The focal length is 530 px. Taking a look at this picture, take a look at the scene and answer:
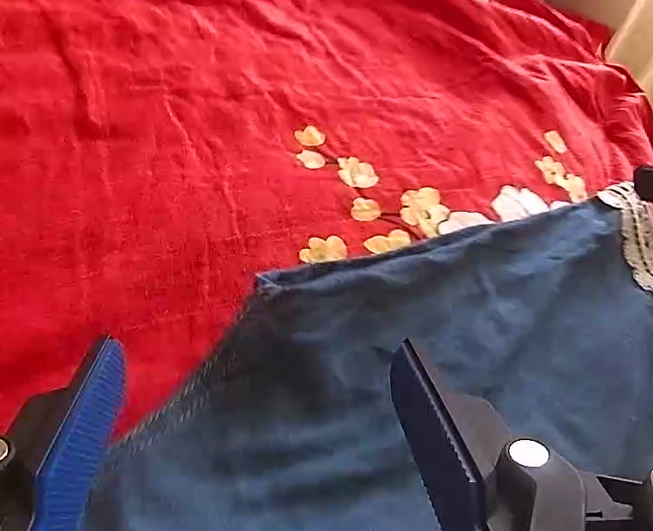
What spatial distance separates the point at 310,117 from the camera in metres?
0.28

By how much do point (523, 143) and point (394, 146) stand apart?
0.10m

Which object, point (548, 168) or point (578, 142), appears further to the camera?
point (578, 142)

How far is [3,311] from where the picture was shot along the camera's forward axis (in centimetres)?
15.8

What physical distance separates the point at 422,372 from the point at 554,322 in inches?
6.42

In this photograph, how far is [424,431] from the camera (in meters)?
0.10

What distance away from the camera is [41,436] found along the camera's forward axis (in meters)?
0.08

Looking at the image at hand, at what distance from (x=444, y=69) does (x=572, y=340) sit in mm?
220

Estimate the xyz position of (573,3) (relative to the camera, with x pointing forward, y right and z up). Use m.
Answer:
(1.420, 0.831, 0.811)

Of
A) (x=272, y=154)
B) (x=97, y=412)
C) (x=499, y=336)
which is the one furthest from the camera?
(x=272, y=154)

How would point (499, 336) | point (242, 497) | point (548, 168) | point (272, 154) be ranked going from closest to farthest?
1. point (242, 497)
2. point (499, 336)
3. point (272, 154)
4. point (548, 168)

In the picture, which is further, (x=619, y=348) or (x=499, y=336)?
(x=619, y=348)

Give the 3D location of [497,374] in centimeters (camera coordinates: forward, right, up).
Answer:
(21.0, 7.2, -4.6)

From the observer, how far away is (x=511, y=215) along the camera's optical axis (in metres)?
0.27

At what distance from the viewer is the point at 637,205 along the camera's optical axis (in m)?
0.31

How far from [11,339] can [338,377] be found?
11.2 cm

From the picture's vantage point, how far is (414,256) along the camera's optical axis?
0.20m

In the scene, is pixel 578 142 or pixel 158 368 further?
pixel 578 142

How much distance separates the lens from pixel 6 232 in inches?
6.83

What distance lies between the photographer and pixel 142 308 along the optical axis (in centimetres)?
18.1

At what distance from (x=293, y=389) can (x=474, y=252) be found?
0.355 feet

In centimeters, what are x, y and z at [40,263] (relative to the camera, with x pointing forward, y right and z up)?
(17.3, -10.4, -0.1)

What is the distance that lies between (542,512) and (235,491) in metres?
0.10
